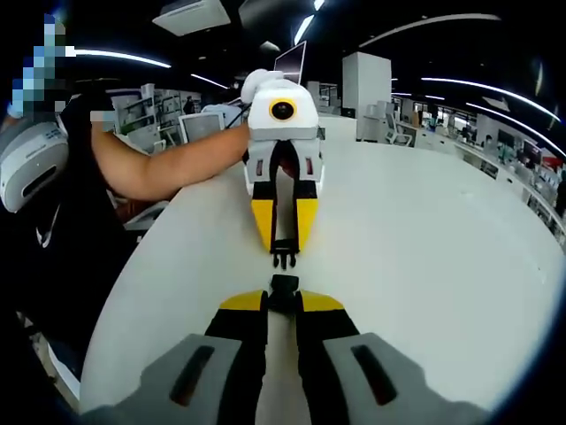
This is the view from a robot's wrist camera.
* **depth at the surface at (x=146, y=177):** 10.7 in
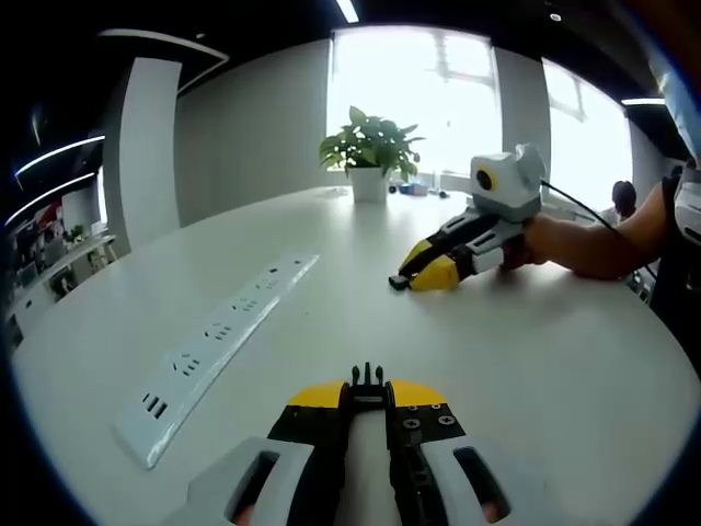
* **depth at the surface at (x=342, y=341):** 6.5 in
